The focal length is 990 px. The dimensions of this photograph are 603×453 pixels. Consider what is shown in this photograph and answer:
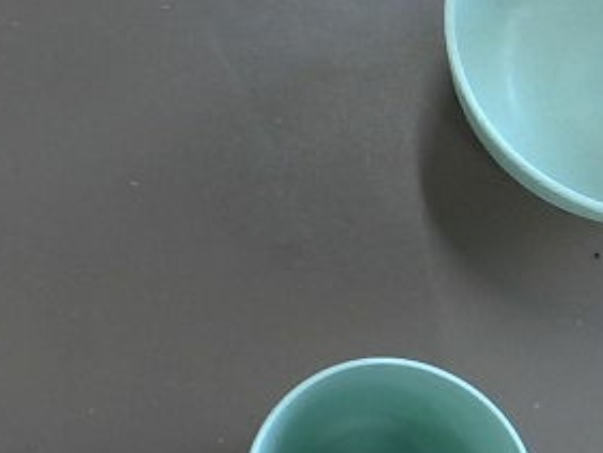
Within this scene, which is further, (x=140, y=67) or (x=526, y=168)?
(x=140, y=67)

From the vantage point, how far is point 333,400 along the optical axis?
29.6 centimetres

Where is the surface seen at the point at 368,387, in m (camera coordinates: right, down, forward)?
(0.019, 0.047, 0.291)

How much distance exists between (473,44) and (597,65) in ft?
0.183

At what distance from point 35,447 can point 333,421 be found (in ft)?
0.351

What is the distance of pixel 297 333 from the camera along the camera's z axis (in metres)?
0.354

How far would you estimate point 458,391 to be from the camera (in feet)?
0.887

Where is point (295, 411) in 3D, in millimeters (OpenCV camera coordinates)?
(-2, 52, 278)

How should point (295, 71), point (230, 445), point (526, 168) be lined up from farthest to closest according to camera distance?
point (295, 71) > point (230, 445) > point (526, 168)

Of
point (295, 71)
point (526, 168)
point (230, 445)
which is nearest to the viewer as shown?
point (526, 168)

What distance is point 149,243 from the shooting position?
362 millimetres

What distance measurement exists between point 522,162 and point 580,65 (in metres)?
0.078

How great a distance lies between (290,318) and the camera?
355 millimetres

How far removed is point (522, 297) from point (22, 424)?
184 mm

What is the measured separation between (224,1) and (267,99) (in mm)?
44

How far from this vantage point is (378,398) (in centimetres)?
30.8

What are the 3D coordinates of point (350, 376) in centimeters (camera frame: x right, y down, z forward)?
(1.4, 4.2, 27.6)

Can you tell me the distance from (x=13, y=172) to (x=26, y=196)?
11mm

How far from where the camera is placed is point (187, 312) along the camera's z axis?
14.01 inches

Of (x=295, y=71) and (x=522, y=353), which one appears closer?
(x=522, y=353)

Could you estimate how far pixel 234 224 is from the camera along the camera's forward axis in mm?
364

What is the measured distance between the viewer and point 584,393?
13.71 inches

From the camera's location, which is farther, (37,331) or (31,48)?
(31,48)
